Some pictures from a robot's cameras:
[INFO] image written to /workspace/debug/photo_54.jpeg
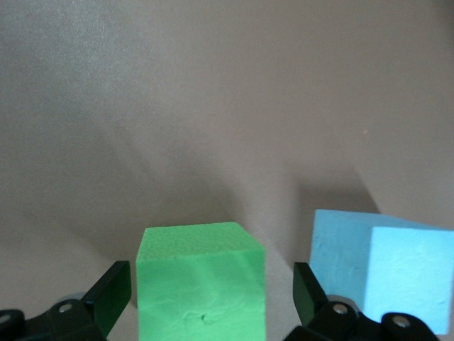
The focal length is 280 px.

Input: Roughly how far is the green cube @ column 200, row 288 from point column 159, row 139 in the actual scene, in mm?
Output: 97
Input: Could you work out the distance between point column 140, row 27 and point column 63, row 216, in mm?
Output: 126
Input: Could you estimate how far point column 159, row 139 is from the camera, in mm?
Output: 177
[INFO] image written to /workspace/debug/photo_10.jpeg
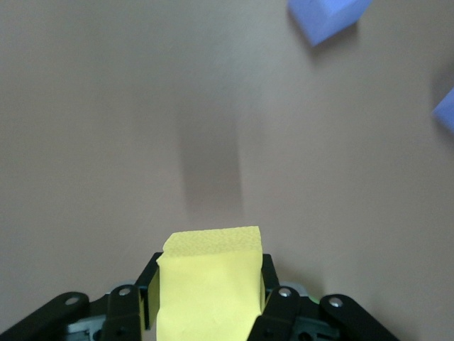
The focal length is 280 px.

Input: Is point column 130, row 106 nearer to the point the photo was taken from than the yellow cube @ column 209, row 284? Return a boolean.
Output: False
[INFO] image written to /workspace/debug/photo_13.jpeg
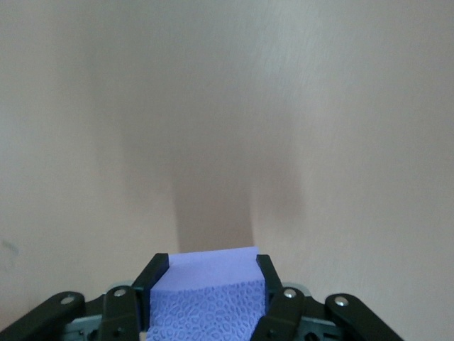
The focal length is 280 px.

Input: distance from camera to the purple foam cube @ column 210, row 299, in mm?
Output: 123
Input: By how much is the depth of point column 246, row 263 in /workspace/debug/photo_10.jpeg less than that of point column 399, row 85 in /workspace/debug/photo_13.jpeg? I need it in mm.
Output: 76
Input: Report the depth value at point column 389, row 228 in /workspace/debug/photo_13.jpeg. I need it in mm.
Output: 206
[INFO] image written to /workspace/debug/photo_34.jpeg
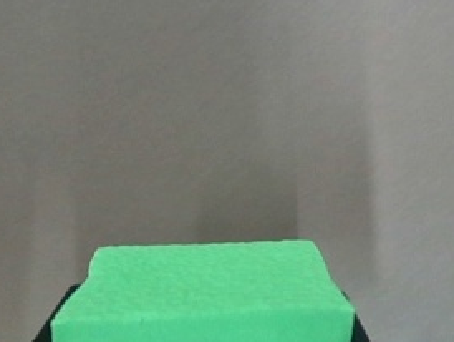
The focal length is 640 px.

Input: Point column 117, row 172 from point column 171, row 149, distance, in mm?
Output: 18
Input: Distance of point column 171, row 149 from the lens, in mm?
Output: 202
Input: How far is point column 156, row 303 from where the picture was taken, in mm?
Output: 142
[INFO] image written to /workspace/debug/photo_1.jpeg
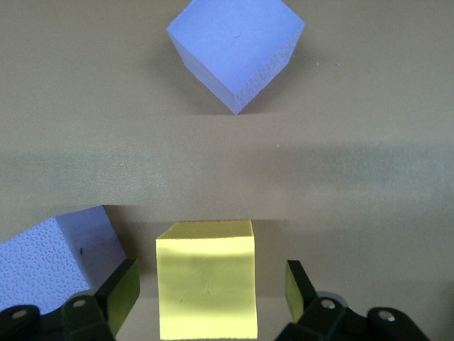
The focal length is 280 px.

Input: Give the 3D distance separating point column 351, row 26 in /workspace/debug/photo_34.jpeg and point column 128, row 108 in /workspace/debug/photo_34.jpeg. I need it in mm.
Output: 75
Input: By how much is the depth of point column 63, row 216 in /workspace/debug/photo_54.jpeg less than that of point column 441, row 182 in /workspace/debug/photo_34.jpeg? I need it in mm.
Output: 30
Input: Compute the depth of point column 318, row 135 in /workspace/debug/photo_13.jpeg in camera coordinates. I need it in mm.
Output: 219
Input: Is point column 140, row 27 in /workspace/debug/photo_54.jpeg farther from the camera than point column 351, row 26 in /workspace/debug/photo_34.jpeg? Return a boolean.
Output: False
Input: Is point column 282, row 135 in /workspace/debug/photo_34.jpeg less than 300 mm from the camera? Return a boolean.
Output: True
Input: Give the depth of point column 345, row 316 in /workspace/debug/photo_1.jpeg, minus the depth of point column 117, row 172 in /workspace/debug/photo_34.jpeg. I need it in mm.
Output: -100
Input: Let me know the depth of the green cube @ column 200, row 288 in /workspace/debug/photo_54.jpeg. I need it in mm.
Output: 121
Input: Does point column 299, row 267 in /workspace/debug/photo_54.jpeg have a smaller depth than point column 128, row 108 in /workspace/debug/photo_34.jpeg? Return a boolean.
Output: True
